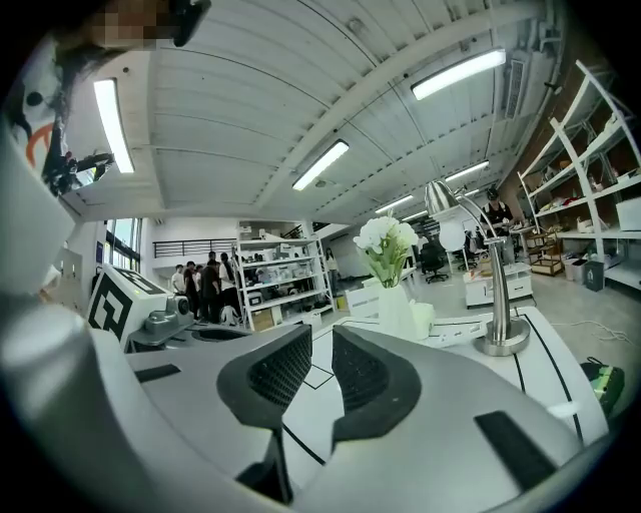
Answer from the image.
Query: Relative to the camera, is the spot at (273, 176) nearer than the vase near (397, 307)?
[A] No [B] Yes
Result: A
